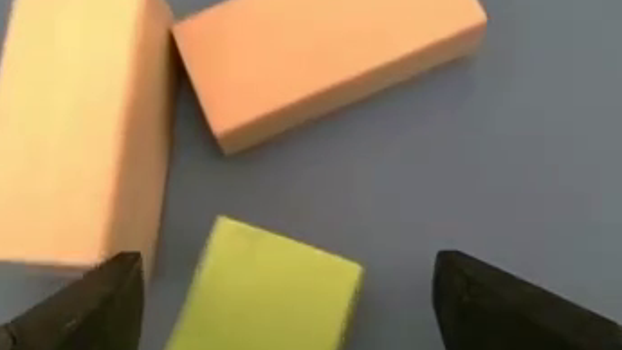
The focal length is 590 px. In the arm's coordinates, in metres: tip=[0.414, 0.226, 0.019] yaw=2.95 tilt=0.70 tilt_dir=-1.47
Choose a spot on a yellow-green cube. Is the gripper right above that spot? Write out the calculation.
Yellow-green cube: at (264, 320)
Spot straight below the gripper: (286, 274)
Error right in the picture: about -0.002 m
Error up in the picture: about -0.009 m
Picture right, in the arm's axes = (cos(yaw), sin(yaw)) = (cos(2.95), sin(2.95)) = (-0.982, 0.190)
Picture up, in the arm's axes = (-sin(yaw), cos(yaw)) = (-0.190, -0.982)
Move = error right * picture right + error up * picture up = -0.002 * (-0.982, 0.190) + (-0.009) * (-0.190, -0.982) = (0.004, 0.008) m
Goal = tip + move = (0.414, 0.226) + (0.004, 0.008) = (0.418, 0.234) m
Distance to move = sqrt(0.004^2 + 0.008^2) = 0.009 m
Lined up (within 0.02 m)? 0.009 < 0.02, so yes
